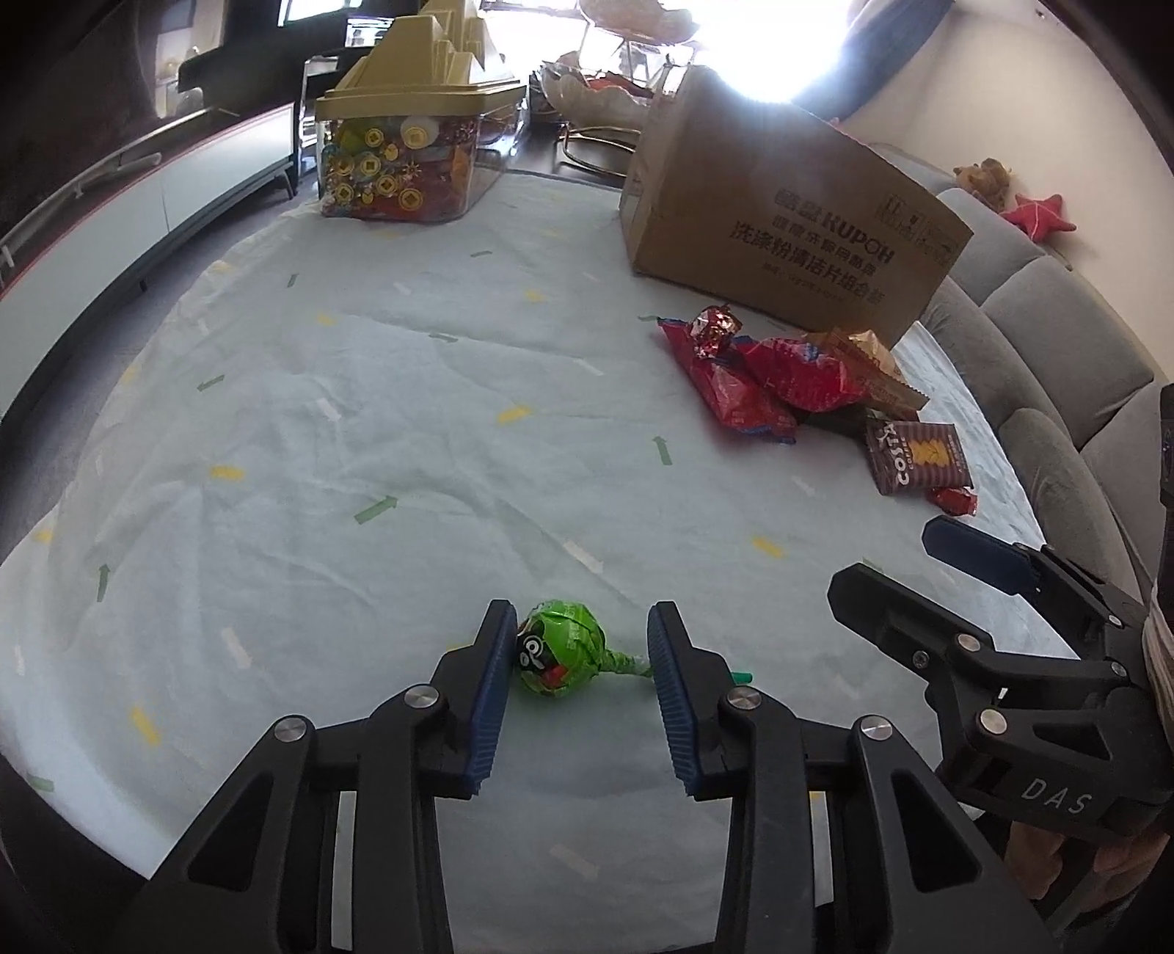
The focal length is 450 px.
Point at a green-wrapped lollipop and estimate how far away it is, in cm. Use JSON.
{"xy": [560, 652], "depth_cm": 9.7}
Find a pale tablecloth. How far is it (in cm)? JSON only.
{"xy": [367, 412], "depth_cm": 15.9}
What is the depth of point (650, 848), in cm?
9.7
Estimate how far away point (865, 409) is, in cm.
22.3
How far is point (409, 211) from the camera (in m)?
0.252
